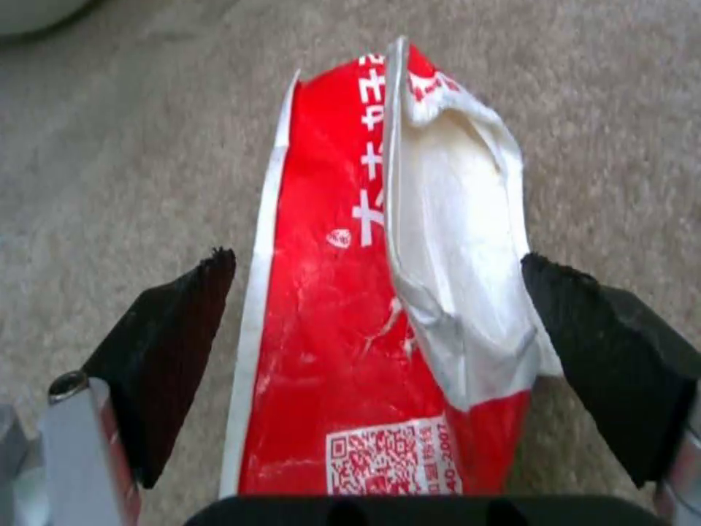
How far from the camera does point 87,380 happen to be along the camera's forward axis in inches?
2.63

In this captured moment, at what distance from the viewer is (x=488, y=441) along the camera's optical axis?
0.311 ft

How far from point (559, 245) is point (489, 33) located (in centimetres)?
10.6

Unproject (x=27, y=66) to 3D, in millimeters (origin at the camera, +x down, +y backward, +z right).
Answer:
(-110, -260, -237)

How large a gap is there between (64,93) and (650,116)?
0.34 m

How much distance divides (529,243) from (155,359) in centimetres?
12.9

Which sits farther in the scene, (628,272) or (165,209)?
(165,209)

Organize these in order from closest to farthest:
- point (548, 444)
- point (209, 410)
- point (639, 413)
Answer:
point (639, 413) → point (548, 444) → point (209, 410)

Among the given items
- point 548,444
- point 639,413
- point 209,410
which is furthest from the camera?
point 209,410

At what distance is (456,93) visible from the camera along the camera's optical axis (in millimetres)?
134

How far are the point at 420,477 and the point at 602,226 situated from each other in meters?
0.10

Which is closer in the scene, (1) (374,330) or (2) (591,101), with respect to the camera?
(1) (374,330)

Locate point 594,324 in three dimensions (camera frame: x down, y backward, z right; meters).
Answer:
(0.011, -0.091, 0.062)

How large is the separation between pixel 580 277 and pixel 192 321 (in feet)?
0.34

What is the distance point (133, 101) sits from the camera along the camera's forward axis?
221 millimetres

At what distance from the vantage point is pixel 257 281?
0.428ft

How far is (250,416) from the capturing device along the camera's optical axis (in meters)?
0.11

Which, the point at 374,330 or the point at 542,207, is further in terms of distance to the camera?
the point at 542,207

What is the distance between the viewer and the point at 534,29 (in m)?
0.19

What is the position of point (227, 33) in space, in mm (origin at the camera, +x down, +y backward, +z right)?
(-116, -235, -82)

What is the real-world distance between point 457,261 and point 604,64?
0.411 feet

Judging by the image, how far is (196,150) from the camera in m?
0.19

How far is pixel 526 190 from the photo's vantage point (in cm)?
14.9
